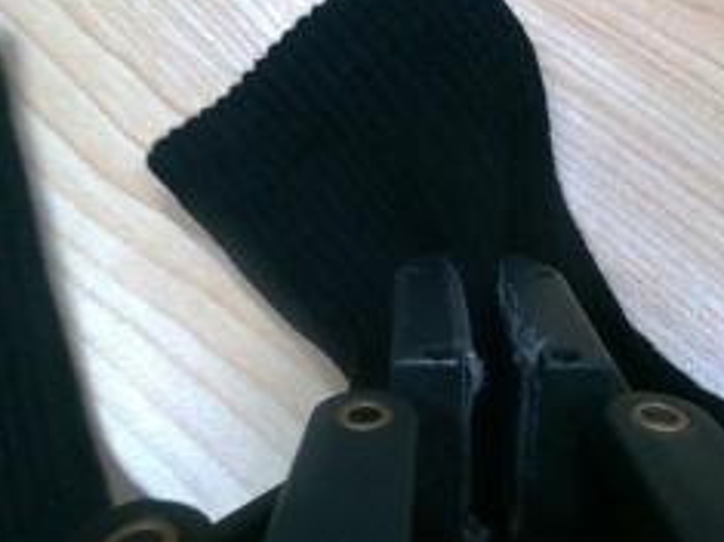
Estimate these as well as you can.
which farther the spot at pixel 639,361 vs the spot at pixel 284,16 = The spot at pixel 284,16.
closer: the spot at pixel 559,257 or the spot at pixel 26,217 = The spot at pixel 559,257.
the spot at pixel 288,124 depth value = 11.0 centimeters.
which farther the spot at pixel 118,448 vs the spot at pixel 494,349 = The spot at pixel 118,448.
